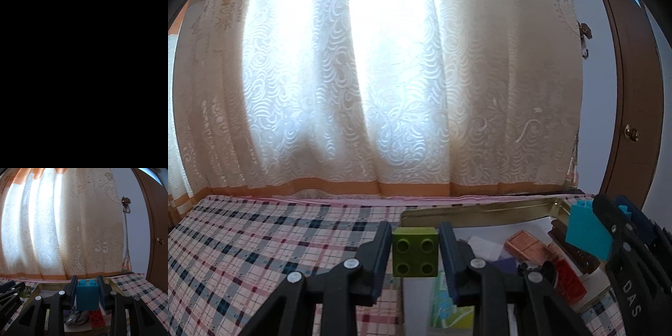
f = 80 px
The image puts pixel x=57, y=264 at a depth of 36.9 centimeters.
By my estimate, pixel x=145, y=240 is 46.4 centimeters from the camera.
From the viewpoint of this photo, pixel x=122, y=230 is 36.1 centimeters away.
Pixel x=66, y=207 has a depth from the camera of 32.6 centimeters.
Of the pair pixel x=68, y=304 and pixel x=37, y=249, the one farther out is pixel x=37, y=249.
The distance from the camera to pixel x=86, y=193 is 30.5 centimeters.
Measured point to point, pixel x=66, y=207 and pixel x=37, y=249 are 24.7 centimeters apart.
